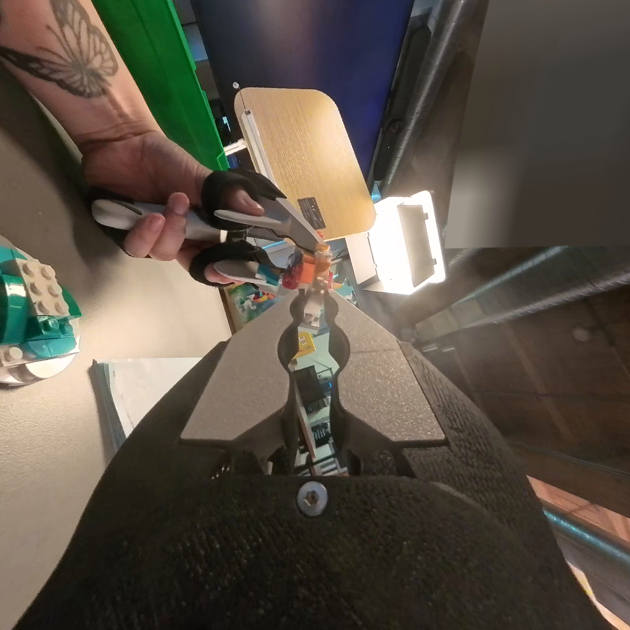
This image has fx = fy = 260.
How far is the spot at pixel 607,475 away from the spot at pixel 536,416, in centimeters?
76.4 centimeters

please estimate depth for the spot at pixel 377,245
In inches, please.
30.5 inches

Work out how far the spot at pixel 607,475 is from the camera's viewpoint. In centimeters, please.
228.8 centimeters

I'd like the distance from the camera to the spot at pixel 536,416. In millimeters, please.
3017 millimeters

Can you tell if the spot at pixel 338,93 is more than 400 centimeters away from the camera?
nope

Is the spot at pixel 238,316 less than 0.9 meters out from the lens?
yep

